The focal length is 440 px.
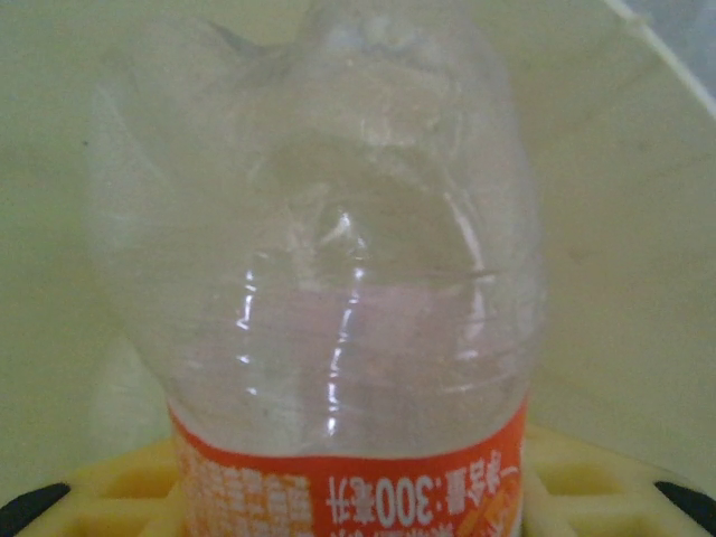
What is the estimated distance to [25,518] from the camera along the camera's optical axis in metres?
0.06

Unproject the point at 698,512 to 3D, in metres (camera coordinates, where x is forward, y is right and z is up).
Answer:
(0.055, 0.043, -0.030)

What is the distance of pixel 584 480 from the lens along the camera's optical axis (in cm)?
7.0

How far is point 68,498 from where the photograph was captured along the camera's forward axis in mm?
62

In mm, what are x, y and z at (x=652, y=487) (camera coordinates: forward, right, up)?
(60, 41, -30)

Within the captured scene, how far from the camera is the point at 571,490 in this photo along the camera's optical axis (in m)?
0.07

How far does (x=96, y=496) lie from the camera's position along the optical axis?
2.56 inches

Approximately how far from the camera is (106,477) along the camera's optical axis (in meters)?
0.07

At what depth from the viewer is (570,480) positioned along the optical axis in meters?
0.07

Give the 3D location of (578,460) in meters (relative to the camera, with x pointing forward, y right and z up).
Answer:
(0.070, 0.037, -0.031)

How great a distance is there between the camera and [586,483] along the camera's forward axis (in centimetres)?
7.0

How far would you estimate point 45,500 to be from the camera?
0.06 m

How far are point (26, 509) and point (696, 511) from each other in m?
0.09
